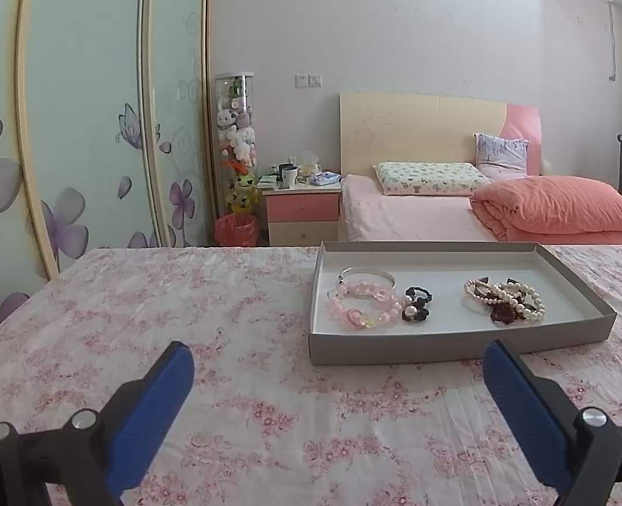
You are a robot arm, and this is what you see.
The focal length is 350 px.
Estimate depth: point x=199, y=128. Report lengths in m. I'd estimate 2.078 meters.
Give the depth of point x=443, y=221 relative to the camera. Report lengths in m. It's 1.508 meters away.
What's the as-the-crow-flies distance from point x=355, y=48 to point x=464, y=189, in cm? About 115.8 centimeters, straight-line.
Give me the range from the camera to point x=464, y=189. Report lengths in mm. 1814 millimeters, roughly.
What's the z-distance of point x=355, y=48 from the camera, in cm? About 200.9 centimeters.
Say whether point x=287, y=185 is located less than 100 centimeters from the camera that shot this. no
